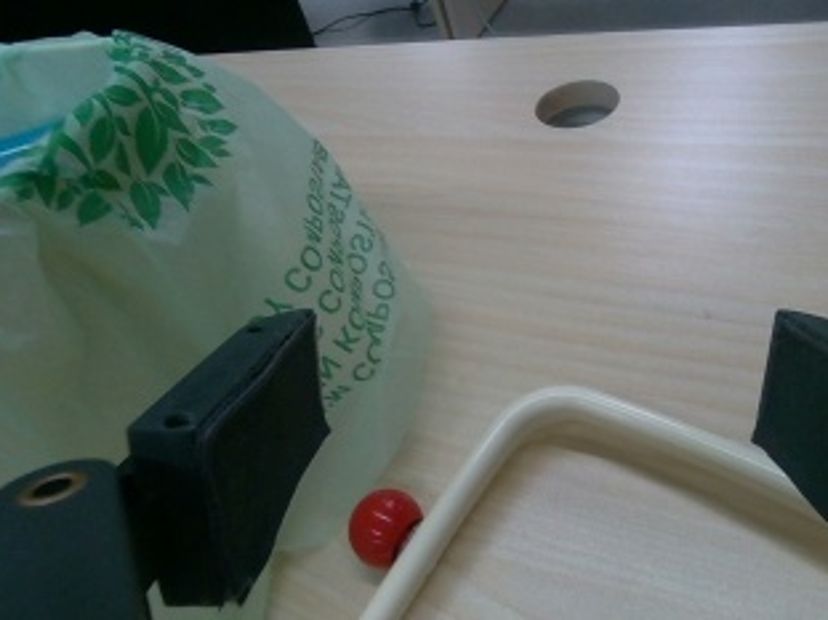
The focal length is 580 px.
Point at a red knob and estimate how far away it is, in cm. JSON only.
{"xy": [382, 525], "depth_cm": 18.4}
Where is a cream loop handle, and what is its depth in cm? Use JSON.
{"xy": [616, 424], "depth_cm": 20.8}
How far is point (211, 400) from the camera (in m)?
0.07
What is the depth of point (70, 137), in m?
0.13
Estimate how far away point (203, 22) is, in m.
1.44
